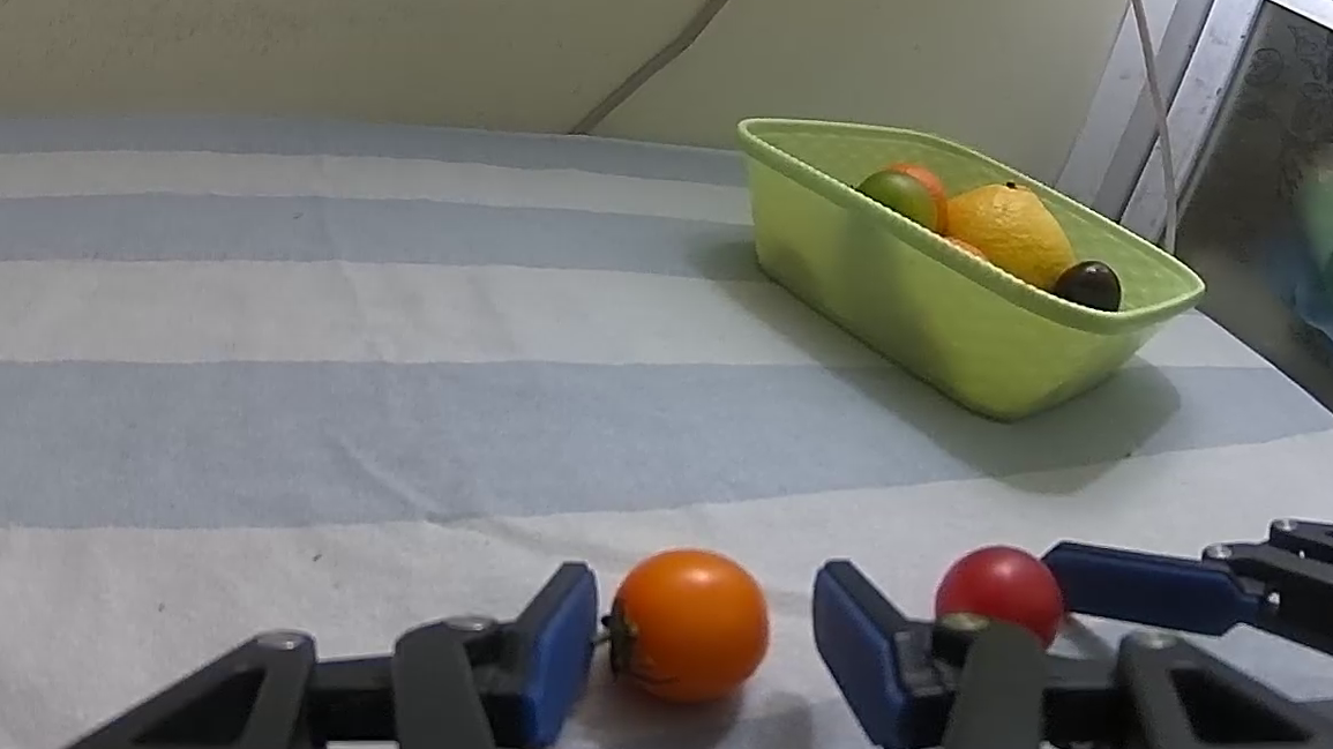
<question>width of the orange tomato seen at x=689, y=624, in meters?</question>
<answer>approx. 0.029 m</answer>
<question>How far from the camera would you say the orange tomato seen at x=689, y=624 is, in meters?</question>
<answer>approx. 0.144 m</answer>
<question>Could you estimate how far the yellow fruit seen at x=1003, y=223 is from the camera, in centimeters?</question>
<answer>approx. 30.6 cm</answer>
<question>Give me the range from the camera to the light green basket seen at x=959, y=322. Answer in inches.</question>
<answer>approx. 10.6 in</answer>
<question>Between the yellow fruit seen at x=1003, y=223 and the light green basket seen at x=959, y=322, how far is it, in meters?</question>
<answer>approx. 0.062 m</answer>
